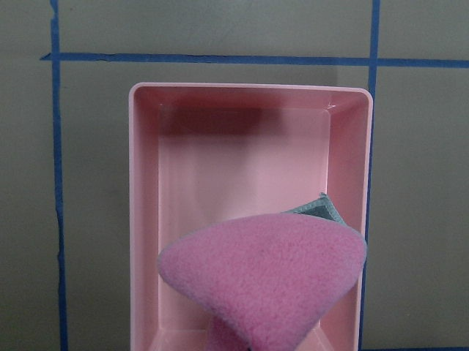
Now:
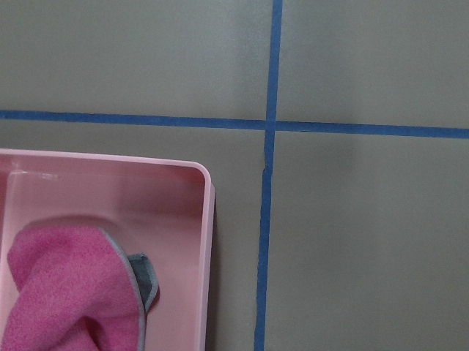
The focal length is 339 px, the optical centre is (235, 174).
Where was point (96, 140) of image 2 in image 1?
[230, 77]
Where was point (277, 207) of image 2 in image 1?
[378, 127]
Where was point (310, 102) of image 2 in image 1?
[404, 42]
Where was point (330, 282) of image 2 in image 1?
[416, 181]
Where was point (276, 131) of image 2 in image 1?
[379, 67]
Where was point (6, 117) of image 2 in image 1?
[148, 59]
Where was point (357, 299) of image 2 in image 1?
[436, 192]
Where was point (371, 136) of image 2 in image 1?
[449, 68]
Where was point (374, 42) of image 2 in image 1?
out of view
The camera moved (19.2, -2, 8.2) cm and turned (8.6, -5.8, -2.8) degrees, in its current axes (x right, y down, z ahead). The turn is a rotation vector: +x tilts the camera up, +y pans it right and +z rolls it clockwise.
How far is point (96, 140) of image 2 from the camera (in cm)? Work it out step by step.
Same point in image 1: (230, 77)
Lens distortion: small
With the camera's turn undone = (230, 77) rotated by (-8.6, 5.8, 2.8) degrees = (267, 131)
Disparity in x = 267 − 96 = 171 px
Pixels from centre = 267 − 235 = 32 px
Depth = (focal length × move right − pixels from centre × move ahead) / disparity = (339 × 19.2 − 32 × 8.2) / 171 = (6508.8 − 262.4) / 171 = 6246.4 / 171 = 36.5 cm
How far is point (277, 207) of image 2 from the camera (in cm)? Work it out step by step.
Same point in image 1: (378, 127)
Lens distortion: small
With the camera's turn undone = (378, 127) rotated by (-8.6, 5.8, 2.8) degrees = (420, 185)
Disparity in x = 420 − 277 = 143 px
Pixels from centre = 420 − 235 = 185 px
Depth = (focal length × move right − pixels from centre × move ahead) / disparity = (339 × 19.2 − 185 × 8.2) / 143 = (6508.8 − 1517) / 143 = 4991.8 / 143 = 34.9 cm
